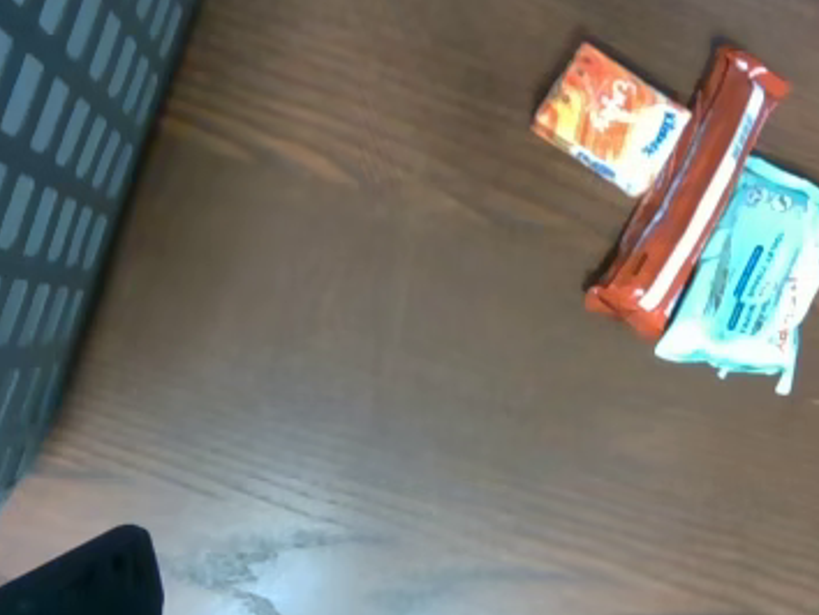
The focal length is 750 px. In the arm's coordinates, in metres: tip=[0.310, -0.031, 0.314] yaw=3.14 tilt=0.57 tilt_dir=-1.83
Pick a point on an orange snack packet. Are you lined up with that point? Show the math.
Orange snack packet: at (637, 290)
Spot straight below the gripper: (414, 420)
Gap right in the image ~ 0.119 m
Gap up in the image ~ 0.072 m
Image right, in the arm's axes = (cos(yaw), sin(yaw)) = (cos(3.14), sin(3.14)) = (-1.000, 0.002)
Image up, in the arm's axes = (-sin(yaw), cos(yaw)) = (-0.002, -1.000)
Move = gap right * image right + gap up * image up = 0.119 * (-1.000, 0.002) + 0.072 * (-0.002, -1.000) = (-0.119, -0.072) m
New position = tip + move = (0.310, -0.031) + (-0.119, -0.072) = (0.191, -0.103) m
Length of the move = sqrt((-0.119)**2 + (-0.072)**2) = 0.139 m
Lined up (within 0.02 m)? 0.139 >= 0.02, so no
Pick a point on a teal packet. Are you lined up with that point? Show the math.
Teal packet: at (762, 264)
Spot straight below the gripper: (414, 420)
Gap right in the image ~ 0.186 m
Gap up in the image ~ 0.086 m
Image right, in the arm's axes = (cos(yaw), sin(yaw)) = (cos(3.14), sin(3.14)) = (-1.000, 0.002)
Image up, in the arm's axes = (-sin(yaw), cos(yaw)) = (-0.002, -1.000)
Move = gap right * image right + gap up * image up = 0.186 * (-1.000, 0.002) + 0.086 * (-0.002, -1.000) = (-0.186, -0.086) m
New position = tip + move = (0.310, -0.031) + (-0.186, -0.086) = (0.124, -0.117) m
Length of the move = sqrt((-0.186)**2 + (-0.086)**2) = 0.205 m
Lined up (within 0.02 m)? 0.205 >= 0.02, so no
